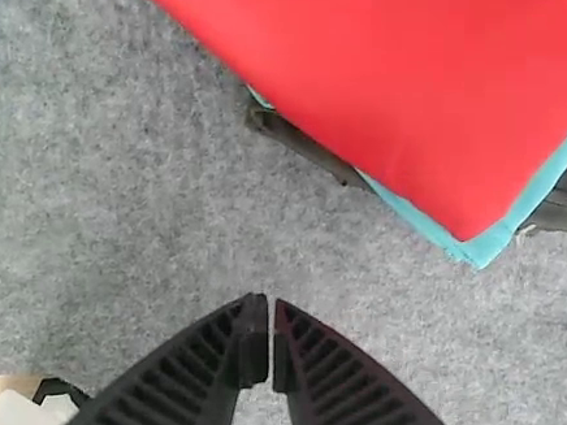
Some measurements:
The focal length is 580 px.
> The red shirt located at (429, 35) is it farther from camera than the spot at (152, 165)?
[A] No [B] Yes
A
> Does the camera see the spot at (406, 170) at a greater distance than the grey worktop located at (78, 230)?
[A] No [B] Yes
A
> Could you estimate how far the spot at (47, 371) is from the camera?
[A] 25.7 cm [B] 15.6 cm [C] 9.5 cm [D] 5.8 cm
A
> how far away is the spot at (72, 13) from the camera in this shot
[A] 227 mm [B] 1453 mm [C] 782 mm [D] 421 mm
A
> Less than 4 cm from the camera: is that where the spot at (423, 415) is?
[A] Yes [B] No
B
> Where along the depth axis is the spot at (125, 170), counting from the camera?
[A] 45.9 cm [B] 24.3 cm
B
